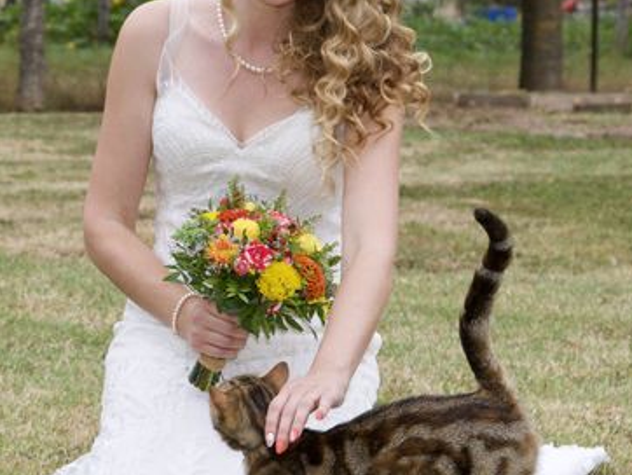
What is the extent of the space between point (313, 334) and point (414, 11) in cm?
2910

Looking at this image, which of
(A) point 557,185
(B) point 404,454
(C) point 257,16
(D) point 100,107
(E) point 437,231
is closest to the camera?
(B) point 404,454

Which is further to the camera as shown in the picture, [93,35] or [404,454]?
[93,35]

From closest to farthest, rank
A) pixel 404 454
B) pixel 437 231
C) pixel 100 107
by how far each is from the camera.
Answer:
pixel 404 454, pixel 437 231, pixel 100 107

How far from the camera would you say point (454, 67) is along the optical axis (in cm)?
2422

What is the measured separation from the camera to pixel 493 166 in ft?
45.8

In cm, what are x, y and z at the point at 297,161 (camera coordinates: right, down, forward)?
(-5, -19, 430)

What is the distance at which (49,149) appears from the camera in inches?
607

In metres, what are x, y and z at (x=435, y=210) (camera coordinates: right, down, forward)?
(0.76, -0.17, 11.14)

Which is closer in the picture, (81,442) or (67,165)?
(81,442)

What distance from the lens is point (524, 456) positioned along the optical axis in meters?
3.66

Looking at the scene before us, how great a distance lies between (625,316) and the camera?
7636mm

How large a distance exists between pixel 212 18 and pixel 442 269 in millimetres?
4583

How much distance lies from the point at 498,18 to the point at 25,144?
67.2 feet

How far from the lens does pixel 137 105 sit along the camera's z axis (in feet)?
14.7

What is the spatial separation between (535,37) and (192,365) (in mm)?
16684

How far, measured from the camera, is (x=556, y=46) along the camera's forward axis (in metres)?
20.6

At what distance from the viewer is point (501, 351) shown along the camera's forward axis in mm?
6872

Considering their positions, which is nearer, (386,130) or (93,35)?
(386,130)

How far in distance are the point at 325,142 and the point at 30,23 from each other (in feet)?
52.7

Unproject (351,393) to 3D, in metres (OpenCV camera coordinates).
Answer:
(0.09, 0.39, 4.40)

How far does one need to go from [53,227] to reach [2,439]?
196 inches

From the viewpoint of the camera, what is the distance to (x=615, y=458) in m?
5.33
